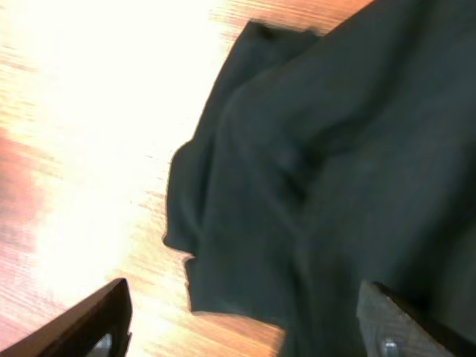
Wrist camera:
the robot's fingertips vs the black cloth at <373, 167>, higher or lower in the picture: lower
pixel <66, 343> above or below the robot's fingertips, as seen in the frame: below
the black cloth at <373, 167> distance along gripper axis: 10.4 centimeters
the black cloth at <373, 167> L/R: right
